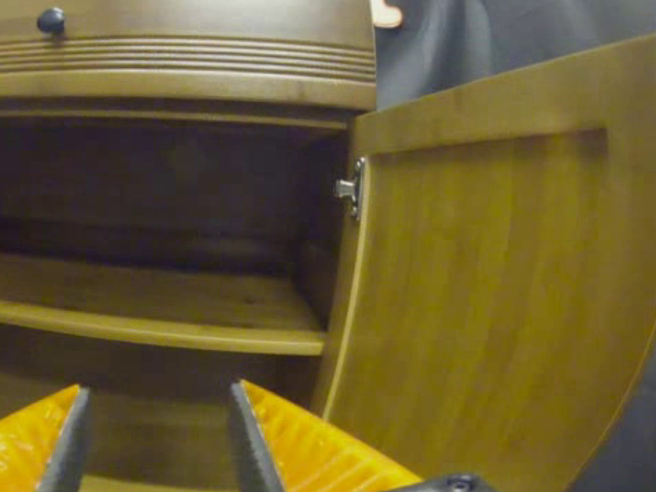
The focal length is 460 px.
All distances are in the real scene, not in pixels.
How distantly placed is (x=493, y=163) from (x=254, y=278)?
47.4cm

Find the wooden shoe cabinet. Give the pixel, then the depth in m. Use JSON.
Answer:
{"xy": [112, 53], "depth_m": 0.290}

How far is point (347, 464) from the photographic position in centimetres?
10.0

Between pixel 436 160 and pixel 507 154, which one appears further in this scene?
pixel 436 160

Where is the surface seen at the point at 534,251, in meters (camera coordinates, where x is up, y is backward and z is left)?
(-0.004, -0.191, -0.097)

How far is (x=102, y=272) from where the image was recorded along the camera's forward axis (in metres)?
0.541

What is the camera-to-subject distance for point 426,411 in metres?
0.257

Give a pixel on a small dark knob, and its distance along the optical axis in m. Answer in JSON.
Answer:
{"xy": [50, 21], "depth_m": 0.262}

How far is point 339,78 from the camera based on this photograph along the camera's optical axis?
345 millimetres

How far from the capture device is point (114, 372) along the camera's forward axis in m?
0.720

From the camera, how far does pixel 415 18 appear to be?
3.400 ft

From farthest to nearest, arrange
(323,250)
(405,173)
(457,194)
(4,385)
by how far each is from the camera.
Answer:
(4,385) > (323,250) > (405,173) > (457,194)

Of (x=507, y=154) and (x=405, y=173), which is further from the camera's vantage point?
(x=405, y=173)

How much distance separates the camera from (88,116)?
306mm

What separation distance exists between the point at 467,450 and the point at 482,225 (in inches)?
5.20

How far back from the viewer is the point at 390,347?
31.3 cm

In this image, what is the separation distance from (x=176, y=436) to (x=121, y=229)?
41.0 cm

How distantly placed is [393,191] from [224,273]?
1.267 feet

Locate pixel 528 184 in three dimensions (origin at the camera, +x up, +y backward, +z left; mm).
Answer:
(29, -194, -97)
